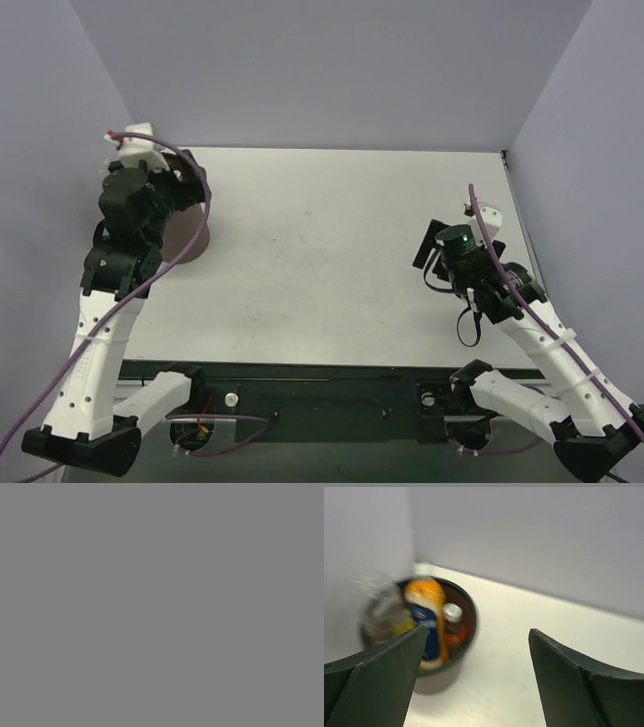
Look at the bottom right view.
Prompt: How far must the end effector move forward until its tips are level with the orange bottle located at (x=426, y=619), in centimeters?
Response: 11.9 cm

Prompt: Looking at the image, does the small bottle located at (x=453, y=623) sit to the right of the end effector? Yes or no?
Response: No

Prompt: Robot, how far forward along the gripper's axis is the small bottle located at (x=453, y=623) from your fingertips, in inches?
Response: 5.5 in

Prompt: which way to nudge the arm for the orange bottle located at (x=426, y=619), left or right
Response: Left

